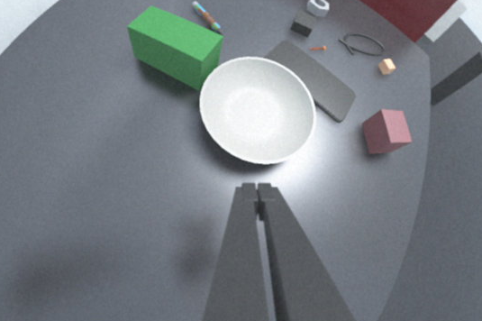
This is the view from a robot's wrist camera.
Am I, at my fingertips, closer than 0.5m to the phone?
yes

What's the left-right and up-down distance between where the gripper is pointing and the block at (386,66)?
right: 0.264m, then up: 0.072m

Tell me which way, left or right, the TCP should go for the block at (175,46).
left

